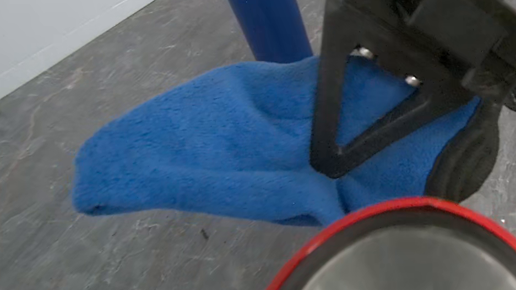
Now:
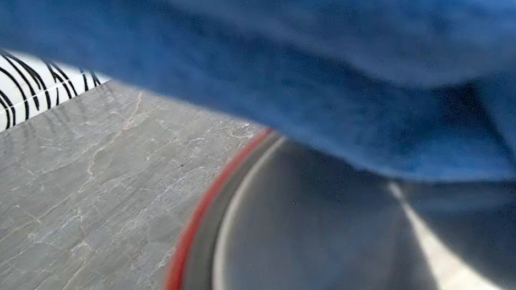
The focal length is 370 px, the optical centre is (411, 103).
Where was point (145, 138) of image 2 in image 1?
[45, 166]
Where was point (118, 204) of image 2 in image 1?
[25, 242]
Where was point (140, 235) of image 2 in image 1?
[56, 270]
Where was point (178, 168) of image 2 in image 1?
hidden
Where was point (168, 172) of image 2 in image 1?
hidden
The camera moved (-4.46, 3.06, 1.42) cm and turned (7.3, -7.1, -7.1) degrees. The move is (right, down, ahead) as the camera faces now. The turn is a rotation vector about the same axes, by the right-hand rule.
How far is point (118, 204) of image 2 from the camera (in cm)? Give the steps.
In image 1: (25, 242)
Lens distortion: small, but non-square pixels can throw off triangulation
Estimated depth ≈ 33.6 cm
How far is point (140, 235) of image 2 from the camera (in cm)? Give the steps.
In image 1: (56, 270)
Lens distortion: small, but non-square pixels can throw off triangulation
Estimated depth ≈ 31.2 cm
